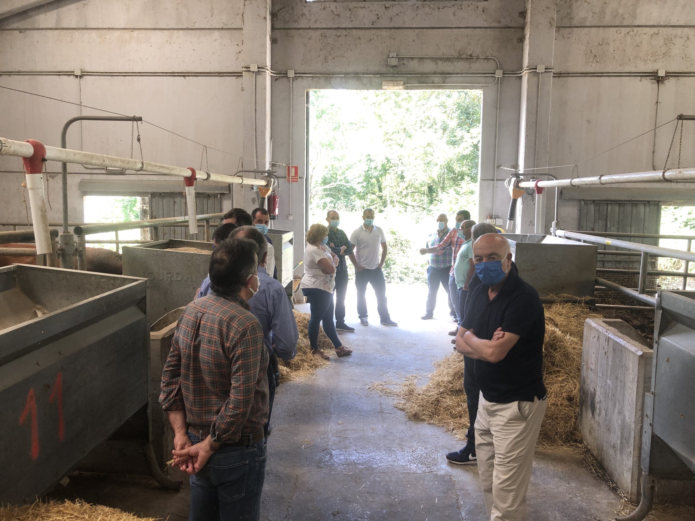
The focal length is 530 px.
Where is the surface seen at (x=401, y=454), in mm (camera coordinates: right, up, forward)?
(391, -1417, 3844)

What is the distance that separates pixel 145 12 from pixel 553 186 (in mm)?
7602

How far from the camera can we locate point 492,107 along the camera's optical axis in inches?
365

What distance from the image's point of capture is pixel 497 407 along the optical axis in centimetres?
259

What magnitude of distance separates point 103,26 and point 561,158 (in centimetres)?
848

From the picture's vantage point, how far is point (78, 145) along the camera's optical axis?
972 cm

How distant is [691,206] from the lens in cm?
1099

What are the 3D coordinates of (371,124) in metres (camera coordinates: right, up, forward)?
(0.78, 4.47, 17.39)

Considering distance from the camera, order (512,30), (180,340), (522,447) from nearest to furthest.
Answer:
(180,340)
(522,447)
(512,30)

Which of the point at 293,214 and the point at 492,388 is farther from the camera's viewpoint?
the point at 293,214

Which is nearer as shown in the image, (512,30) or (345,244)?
(345,244)

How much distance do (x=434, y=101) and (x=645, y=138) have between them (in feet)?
27.0

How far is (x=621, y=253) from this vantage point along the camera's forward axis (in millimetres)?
5984

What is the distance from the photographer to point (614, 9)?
892cm

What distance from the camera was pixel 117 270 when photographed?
542 centimetres

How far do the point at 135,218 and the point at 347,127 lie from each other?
7.33 metres

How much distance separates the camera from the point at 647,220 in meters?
9.15

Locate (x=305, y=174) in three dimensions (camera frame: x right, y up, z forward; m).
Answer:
(-0.77, 1.58, 9.65)

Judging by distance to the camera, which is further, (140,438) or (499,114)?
(499,114)

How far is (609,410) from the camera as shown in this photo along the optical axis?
3521 millimetres

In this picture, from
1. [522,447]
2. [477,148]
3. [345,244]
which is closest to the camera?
[522,447]

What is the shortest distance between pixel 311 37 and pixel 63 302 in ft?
25.0

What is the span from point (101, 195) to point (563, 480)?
918cm
